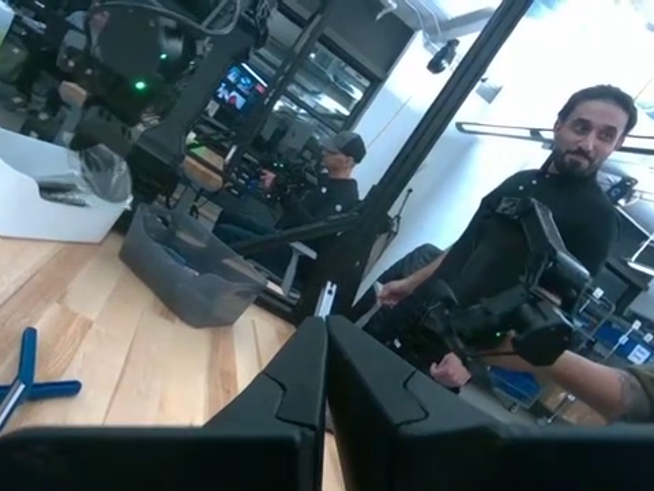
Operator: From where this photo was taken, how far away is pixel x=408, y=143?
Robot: About 0.785 metres
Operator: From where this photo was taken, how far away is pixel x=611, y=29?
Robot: About 2.483 metres
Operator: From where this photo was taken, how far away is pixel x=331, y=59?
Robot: About 4.069 metres
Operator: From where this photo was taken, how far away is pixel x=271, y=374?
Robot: About 0.073 metres
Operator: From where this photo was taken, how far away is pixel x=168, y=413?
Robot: About 0.402 metres
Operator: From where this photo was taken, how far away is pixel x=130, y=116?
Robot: About 0.501 metres
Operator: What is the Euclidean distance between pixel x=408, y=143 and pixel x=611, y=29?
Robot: About 2.388 metres
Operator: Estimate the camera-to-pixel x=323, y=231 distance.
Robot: About 0.810 metres
